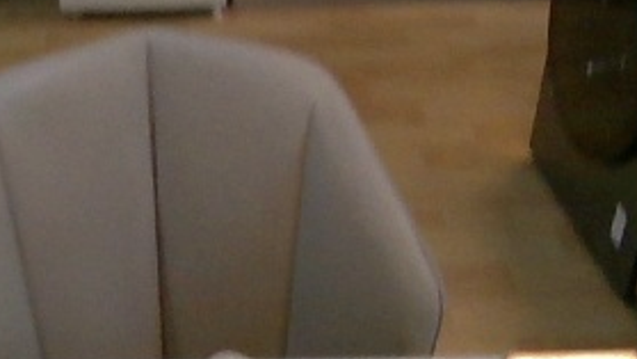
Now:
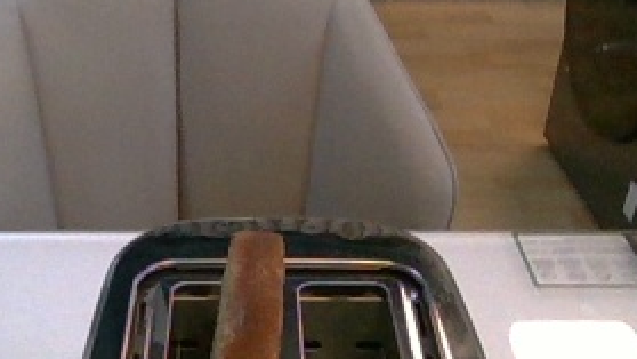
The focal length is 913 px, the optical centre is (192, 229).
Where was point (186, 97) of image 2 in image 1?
[164, 202]
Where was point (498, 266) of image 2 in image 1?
out of view
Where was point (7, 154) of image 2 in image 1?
out of view
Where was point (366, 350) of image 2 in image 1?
out of view
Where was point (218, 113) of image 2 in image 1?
[197, 218]
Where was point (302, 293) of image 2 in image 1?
out of view
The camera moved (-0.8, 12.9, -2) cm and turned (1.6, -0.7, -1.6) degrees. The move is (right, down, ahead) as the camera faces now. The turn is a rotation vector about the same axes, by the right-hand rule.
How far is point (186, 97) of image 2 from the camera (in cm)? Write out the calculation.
Match in image 1: (164, 202)
Lens distortion: small
Without the rotation = (164, 202) rotated by (-1.6, 0.7, 1.6) degrees = (176, 227)
Parallax in y = 227 - 97 = 130 px
Pixels from centre = 227 - 229 = -2 px
Depth = (focal length * move down - pixels from centre * move ahead) / parallax = (913 * 12.9 - (-2) * (-2)) / 130 = (11777.7 - 4) / 130 = 11773.7 / 130 = 90.6 cm
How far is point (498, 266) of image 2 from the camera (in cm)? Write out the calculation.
Match in image 1: out of view, so can't triangulate
Depth ≈ 71.0 cm
